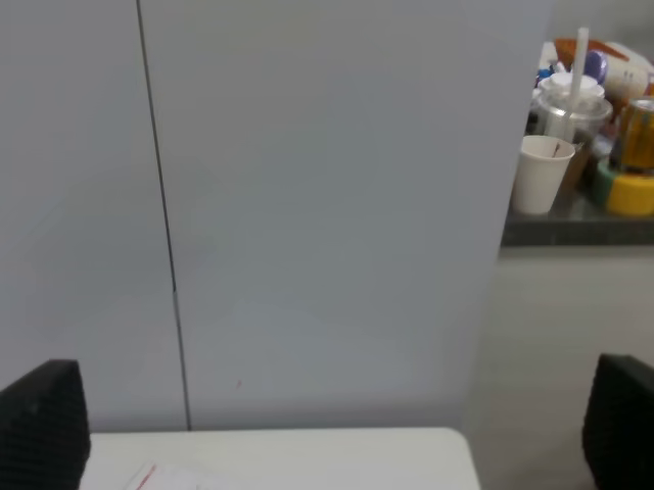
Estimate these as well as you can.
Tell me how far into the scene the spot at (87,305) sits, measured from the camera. approximately 75.4 centimetres
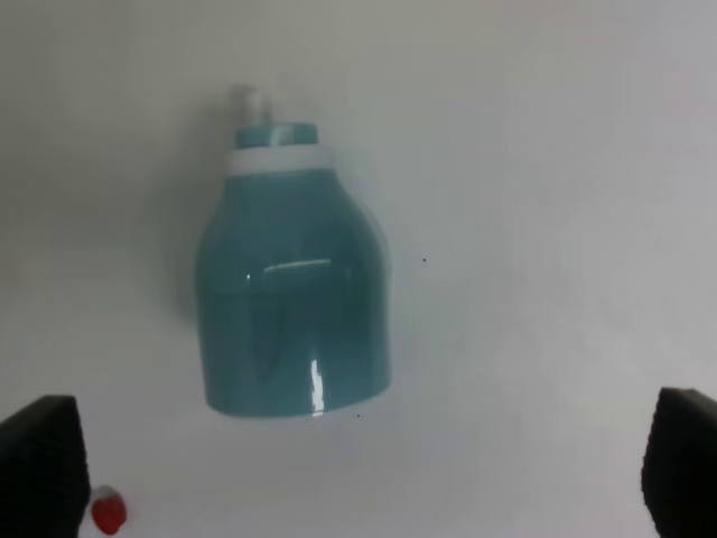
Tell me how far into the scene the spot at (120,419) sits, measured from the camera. approximately 29.5 centimetres
